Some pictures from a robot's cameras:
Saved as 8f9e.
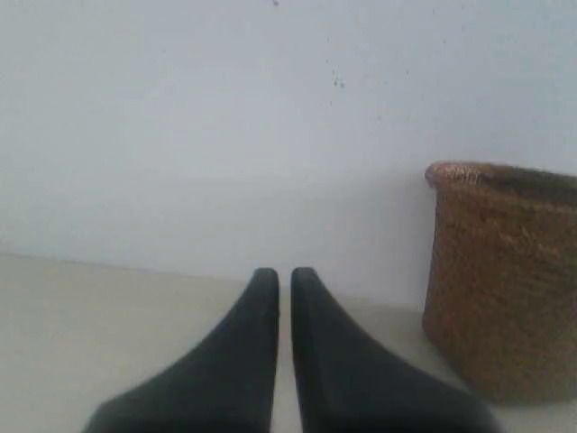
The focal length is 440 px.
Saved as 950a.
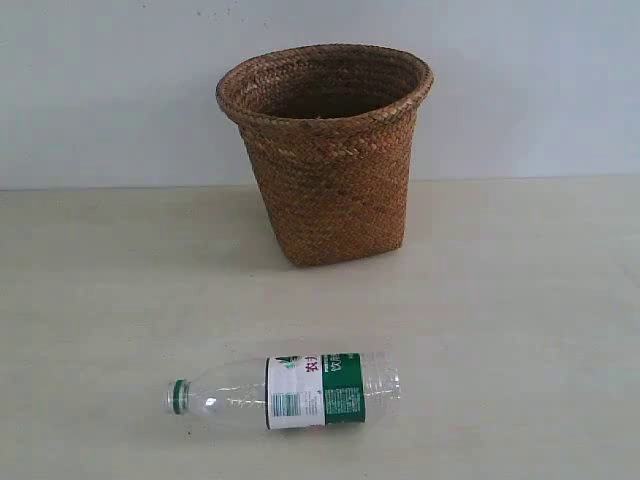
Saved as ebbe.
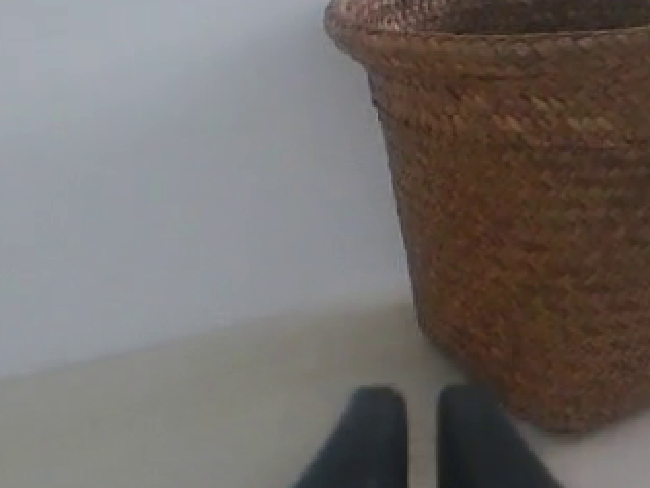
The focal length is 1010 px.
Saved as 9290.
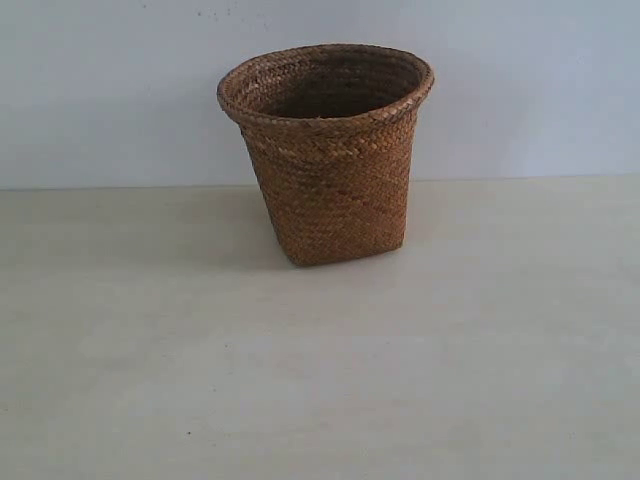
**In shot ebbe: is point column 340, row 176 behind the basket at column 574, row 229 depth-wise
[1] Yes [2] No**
[1]

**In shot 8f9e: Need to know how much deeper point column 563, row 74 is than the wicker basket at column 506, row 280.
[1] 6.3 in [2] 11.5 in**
[1]

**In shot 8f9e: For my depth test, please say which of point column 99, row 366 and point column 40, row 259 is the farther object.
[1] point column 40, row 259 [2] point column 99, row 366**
[1]

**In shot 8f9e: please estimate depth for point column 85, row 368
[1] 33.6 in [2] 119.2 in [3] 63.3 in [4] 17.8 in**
[4]

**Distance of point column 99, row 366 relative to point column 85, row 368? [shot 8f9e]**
0.5 in.

